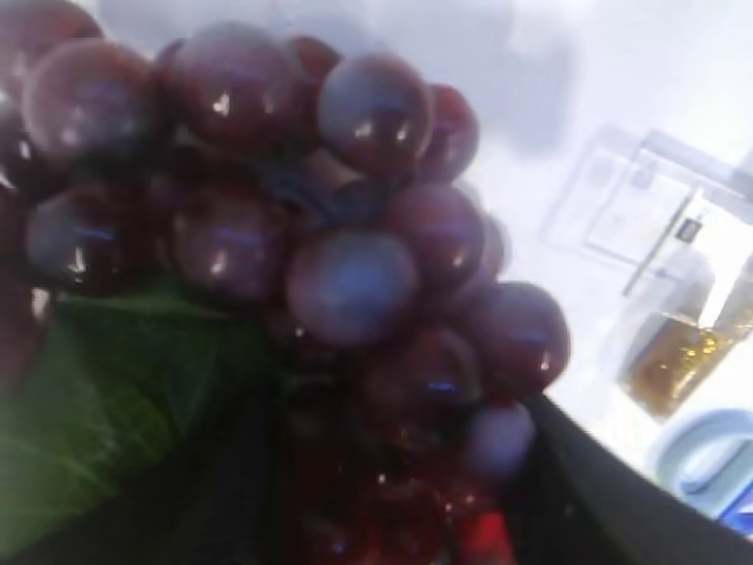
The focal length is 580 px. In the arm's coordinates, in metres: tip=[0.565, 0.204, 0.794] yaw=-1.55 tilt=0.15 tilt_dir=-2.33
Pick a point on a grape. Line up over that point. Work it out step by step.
Grape: pixel (353, 283)
Spot straight below the gripper: (388, 415)
Error right in the image ≈ -0.008 m
Error up in the image ≈ 0.043 m
Image right, in the arm's axes = (cos(yaw), sin(yaw)) = (cos(-1.55), sin(-1.55)) = (0.021, -1.000)
Image up, in the arm's axes = (-sin(yaw), cos(yaw)) = (1.000, 0.021)
Move = error right × image right + error up × image up = -0.008 × (0.021, -1.000) + 0.043 × (1.000, 0.021) = (0.043, 0.009) m
Goal = tip + move = (0.565, 0.204) + (0.043, 0.009) = (0.608, 0.213) m
Length of the move = √(0.043² + 0.009²) = 0.044 m
Lined up already (within 0.02 m)? 0.044 ≥ 0.02, so no
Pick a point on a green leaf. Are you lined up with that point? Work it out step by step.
Green leaf: pixel (106, 412)
Spot straight below the gripper: (388, 415)
Error right in the image ≈ -0.047 m
Error up in the image ≈ 0.020 m
Image right, in the arm's axes = (cos(yaw), sin(yaw)) = (cos(-1.55), sin(-1.55)) = (0.021, -1.000)
Image up, in the arm's axes = (-sin(yaw), cos(yaw)) = (1.000, 0.021)
Move = error right × image right + error up × image up = -0.047 × (0.021, -1.000) + 0.020 × (1.000, 0.021) = (0.019, 0.047) m
Goal = tip + move = (0.565, 0.204) + (0.019, 0.047) = (0.584, 0.251) m
Length of the move = √(0.019² + 0.047²) = 0.051 m
Lined up (within 0.02 m)? 0.051 ≥ 0.02, so no
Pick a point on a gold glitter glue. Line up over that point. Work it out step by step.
Gold glitter glue: pixel (671, 365)
Spot straight below the gripper: (388, 415)
Error right in the image ≈ 0.076 m
Error up in the image ≈ -0.008 m (measured parallel to the ground, though from here the point appears above the landing spot)
Image right, in the arm's axes = (cos(yaw), sin(yaw)) = (cos(-1.55), sin(-1.55)) = (0.021, -1.000)
Image up, in the arm's axes = (-sin(yaw), cos(yaw)) = (1.000, 0.021)
Move = error right × image right + error up × image up = 0.076 × (0.021, -1.000) + (-0.008) × (1.000, 0.021) = (-0.006, -0.076) m
Goal = tip + move = (0.565, 0.204) + (-0.006, -0.076) = (0.559, 0.128) m
Length of the move = √((-0.006)² + (-0.076)²) = 0.076 m
Lined up already (within 0.02 m)? 0.076 ≥ 0.02, so no
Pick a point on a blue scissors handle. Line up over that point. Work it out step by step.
Blue scissors handle: pixel (712, 458)
Spot straight below the gripper: (388, 415)
Error right in the image ≈ 0.105 m
Error up in the image ≈ -0.051 m
Image right, in the arm's axes = (cos(yaw), sin(yaw)) = (cos(-1.55), sin(-1.55)) = (0.021, -1.000)
Image up, in the arm's axes = (-sin(yaw), cos(yaw)) = (1.000, 0.021)
Move = error right × image right + error up × image up = 0.105 × (0.021, -1.000) + (-0.051) × (1.000, 0.021) = (-0.049, -0.106) m
Goal = tip + move = (0.565, 0.204) + (-0.049, -0.106) = (0.516, 0.098) m
Length of the move = √((-0.049)² + (-0.106)²) = 0.117 m
Lined up already (within 0.02 m)? 0.117 ≥ 0.02, so no
